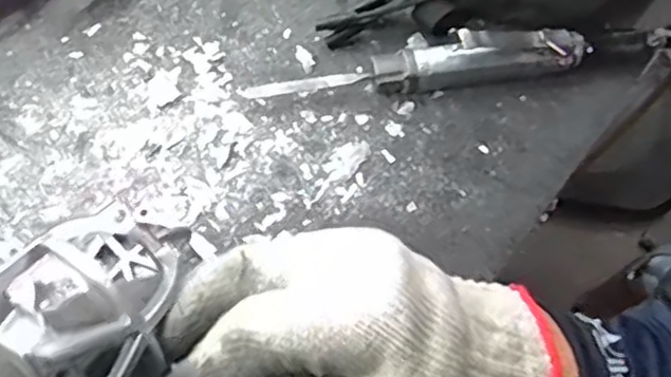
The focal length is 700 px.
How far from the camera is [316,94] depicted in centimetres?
52.3

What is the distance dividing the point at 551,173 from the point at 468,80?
3.47 inches

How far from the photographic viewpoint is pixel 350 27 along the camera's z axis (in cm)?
52.4

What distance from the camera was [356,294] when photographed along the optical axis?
0.271 m

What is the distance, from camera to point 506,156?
0.512m

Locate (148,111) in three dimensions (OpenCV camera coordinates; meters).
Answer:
(-0.138, -0.058, 0.511)

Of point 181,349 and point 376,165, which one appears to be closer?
point 181,349

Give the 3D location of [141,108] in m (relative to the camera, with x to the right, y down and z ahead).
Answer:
(-0.144, -0.060, 0.512)

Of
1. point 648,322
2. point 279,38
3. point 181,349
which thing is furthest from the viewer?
point 279,38

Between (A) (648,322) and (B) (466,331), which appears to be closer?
(B) (466,331)

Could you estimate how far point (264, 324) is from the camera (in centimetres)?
26.5

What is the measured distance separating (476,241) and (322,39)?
188 mm

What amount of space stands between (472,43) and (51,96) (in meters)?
0.313

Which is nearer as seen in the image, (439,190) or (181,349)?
(181,349)

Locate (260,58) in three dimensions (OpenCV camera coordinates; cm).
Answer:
(-5.8, -10.1, 53.2)

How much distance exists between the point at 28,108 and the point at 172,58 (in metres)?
0.112

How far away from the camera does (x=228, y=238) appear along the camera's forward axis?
48.2cm

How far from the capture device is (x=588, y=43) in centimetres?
52.0

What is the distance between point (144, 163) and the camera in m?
0.498

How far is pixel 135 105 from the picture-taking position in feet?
1.683

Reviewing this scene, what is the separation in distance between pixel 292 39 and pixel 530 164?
200 millimetres

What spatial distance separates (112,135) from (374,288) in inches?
11.85

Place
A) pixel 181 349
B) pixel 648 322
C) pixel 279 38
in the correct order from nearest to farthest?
pixel 181 349, pixel 648 322, pixel 279 38
